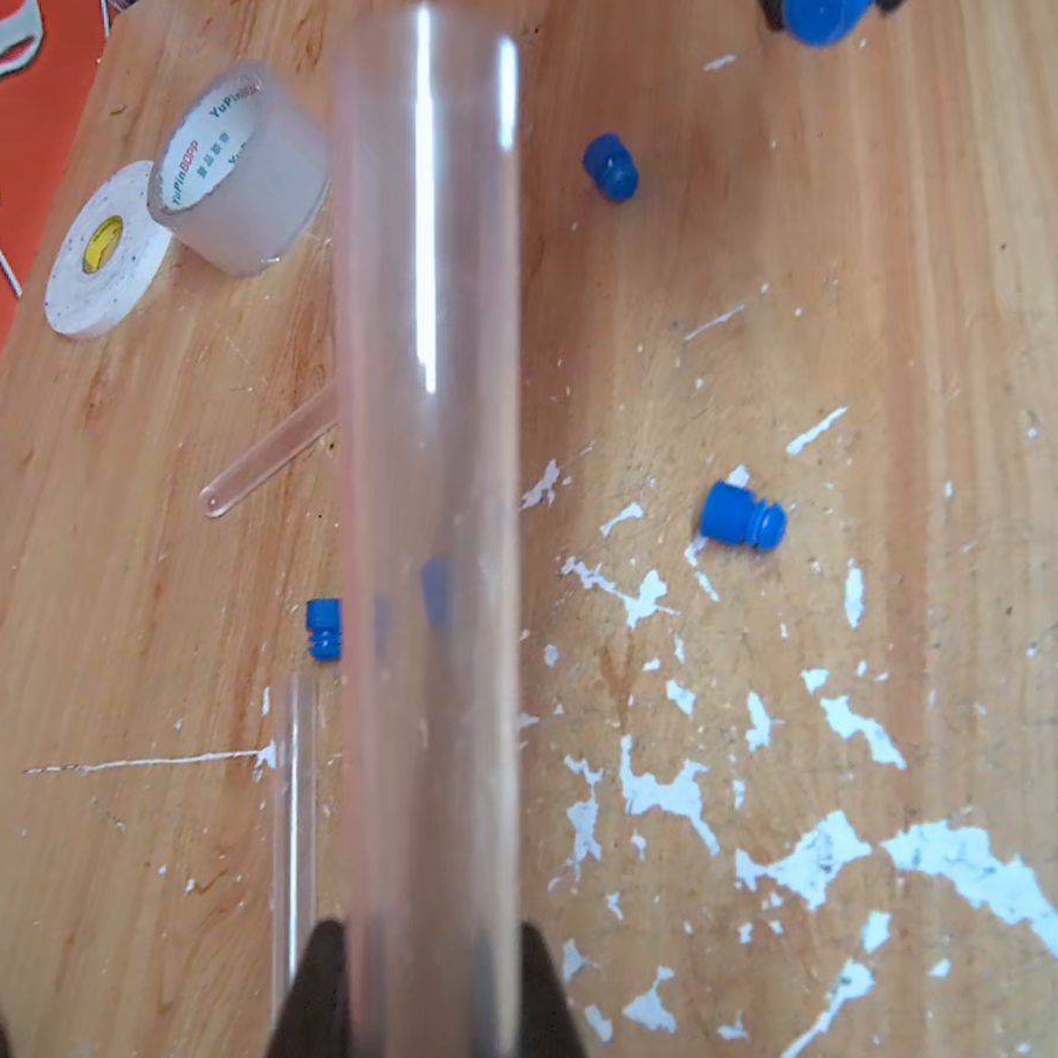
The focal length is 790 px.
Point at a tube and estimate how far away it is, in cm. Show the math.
Pixel: (431, 68)
Edges: (348, 625), (516, 625)
Size in pixels = 516 − 348 = 168 px
Physical size ≈ 1.5 cm
Distance = focal length × physical size / size in pixels = 790 × 1.5 / 168 = 7.1 cm
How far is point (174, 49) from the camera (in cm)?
58.1
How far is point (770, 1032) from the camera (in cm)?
18.7
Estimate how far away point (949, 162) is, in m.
0.229
